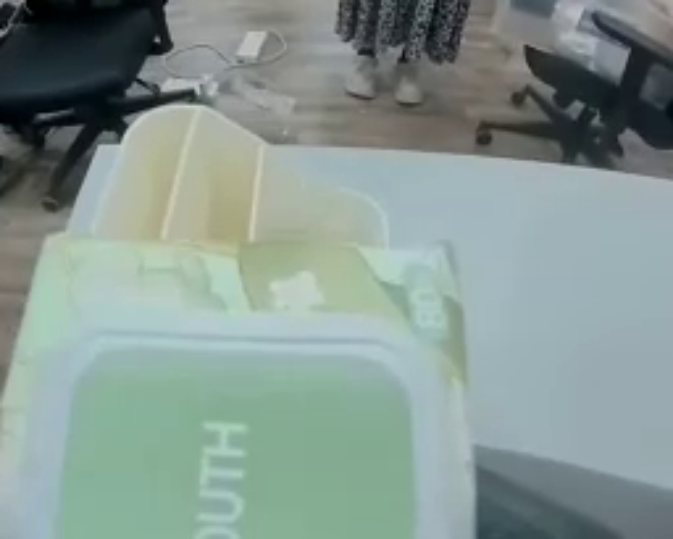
Measured from the camera, the spot at pixel (537, 290) is 0.3 m away.
From the camera's viewpoint, the farther of the spot at pixel (27, 280) and the spot at pixel (243, 27) is the spot at pixel (243, 27).
Measured point to point, the spot at pixel (319, 111) and the spot at pixel (537, 290) are 1.4 m apart.
Looking through the camera, the spot at pixel (369, 88) is about 1.5 m away.
The distance of the spot at pixel (27, 280) from the spot at pixel (369, 88) is about 1.4 m.
